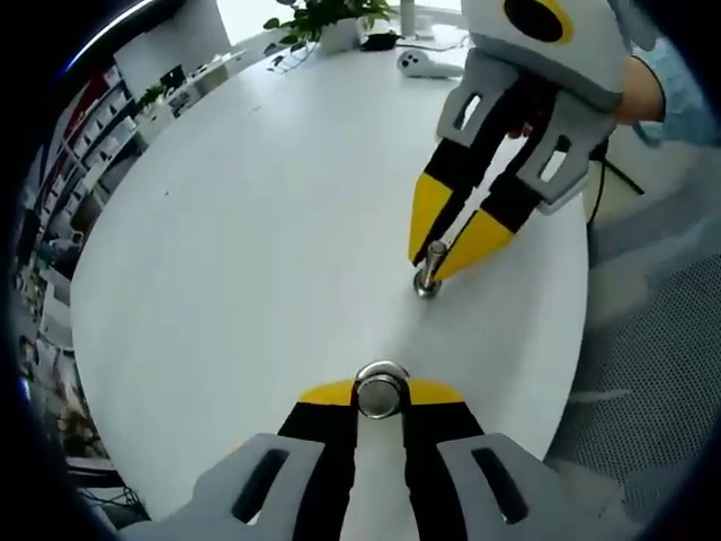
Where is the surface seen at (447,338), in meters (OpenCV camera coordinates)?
(0.053, 0.048, 0.168)

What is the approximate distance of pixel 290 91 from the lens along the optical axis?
0.386 metres

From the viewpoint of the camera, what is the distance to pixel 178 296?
0.663ft

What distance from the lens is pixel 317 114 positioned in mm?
314

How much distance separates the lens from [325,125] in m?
0.294

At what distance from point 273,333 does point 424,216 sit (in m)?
0.147

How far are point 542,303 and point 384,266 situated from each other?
5.63 inches

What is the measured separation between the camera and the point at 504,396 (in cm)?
14.5

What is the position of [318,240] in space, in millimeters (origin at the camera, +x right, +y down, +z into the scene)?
(-53, -31, 211)

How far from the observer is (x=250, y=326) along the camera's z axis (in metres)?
0.183

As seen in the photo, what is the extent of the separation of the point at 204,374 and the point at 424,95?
491 mm

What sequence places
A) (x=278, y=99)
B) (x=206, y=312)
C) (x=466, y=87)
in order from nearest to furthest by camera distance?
(x=466, y=87) → (x=206, y=312) → (x=278, y=99)

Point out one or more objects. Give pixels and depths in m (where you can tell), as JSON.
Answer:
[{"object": "thin metal stud", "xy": [428, 280]}, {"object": "white controller", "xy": [434, 64]}, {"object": "white round table", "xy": [248, 225], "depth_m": 0.228}, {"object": "potted plant", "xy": [319, 15]}, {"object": "thick metal cylinder", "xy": [381, 388]}]

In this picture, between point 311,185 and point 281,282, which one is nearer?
point 281,282

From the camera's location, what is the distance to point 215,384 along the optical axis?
163mm

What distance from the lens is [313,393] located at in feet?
0.306

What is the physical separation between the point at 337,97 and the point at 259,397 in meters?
0.454

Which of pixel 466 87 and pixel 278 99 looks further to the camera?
pixel 278 99
